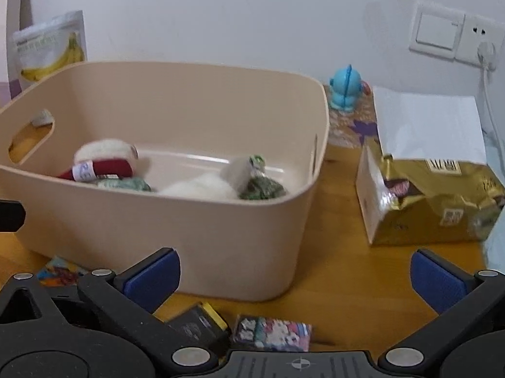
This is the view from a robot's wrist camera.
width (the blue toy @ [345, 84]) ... 4.6 centimeters.
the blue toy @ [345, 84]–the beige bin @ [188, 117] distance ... 23.9 centimeters.
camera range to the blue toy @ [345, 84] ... 51.5 centimeters.
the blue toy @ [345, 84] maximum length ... 6.8 centimeters.
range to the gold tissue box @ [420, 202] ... 29.8 centimeters.
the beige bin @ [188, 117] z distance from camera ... 38.2 centimeters.
